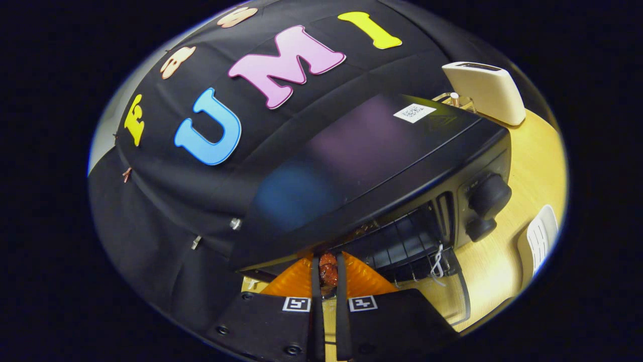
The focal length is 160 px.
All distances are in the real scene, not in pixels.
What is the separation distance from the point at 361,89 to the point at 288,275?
2.016ft

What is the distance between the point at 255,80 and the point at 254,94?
0.207 feet

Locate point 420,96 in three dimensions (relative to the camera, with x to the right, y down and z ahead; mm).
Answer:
(369, -410, 468)

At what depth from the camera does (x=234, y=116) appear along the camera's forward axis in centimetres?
50.5

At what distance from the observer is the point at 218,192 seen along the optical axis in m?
0.687

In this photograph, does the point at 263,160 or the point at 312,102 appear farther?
the point at 263,160

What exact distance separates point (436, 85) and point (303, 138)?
2.046 ft

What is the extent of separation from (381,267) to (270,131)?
0.595 metres

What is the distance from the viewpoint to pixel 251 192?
28.17 inches

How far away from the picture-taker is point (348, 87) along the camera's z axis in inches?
18.36

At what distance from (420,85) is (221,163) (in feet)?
2.994

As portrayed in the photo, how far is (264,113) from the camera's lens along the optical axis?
1.693ft

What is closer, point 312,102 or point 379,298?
point 379,298

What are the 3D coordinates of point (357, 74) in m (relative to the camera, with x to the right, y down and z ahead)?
(0.109, -0.450, 0.433)

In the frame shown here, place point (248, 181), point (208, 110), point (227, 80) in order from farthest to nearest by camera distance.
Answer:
point (248, 181)
point (208, 110)
point (227, 80)

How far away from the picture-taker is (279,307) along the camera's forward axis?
55 millimetres

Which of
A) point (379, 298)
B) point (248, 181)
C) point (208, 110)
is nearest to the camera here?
point (379, 298)

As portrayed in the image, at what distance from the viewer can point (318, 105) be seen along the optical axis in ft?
1.670

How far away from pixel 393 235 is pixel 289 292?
8.59 inches

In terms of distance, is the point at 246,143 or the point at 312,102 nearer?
the point at 312,102

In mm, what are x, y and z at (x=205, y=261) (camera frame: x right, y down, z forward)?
(-753, 525, 715)

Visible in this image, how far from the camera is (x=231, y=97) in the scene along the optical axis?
0.454 m

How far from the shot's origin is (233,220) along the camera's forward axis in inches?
12.93
